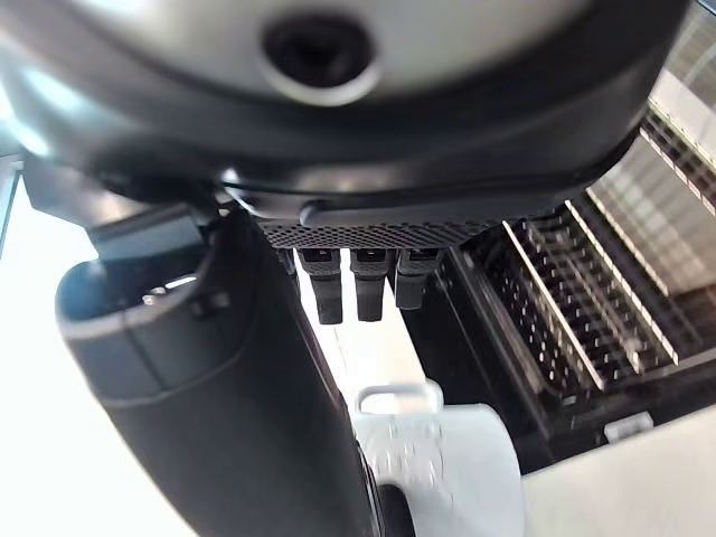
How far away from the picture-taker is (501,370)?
0.41 meters

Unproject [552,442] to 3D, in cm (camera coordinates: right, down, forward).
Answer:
(21.4, 17.7, 37.2)

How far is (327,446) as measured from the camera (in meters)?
0.07

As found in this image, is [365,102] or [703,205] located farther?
[703,205]

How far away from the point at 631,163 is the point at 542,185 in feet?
2.16

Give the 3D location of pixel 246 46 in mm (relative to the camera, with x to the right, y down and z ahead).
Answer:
(-13, -28, 40)

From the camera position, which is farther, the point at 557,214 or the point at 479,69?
the point at 557,214

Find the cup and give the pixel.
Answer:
(448, 464)

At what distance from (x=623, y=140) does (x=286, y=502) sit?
9.2 centimetres

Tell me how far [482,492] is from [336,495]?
0.442 ft

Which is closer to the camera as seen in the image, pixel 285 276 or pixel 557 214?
pixel 285 276

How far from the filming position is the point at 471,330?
43.2 centimetres

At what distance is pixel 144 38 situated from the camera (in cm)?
3.9

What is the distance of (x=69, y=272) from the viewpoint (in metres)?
0.05

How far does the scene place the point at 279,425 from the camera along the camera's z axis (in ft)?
0.21

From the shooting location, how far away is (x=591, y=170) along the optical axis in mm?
60

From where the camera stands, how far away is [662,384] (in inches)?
15.64

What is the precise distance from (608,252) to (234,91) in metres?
0.56
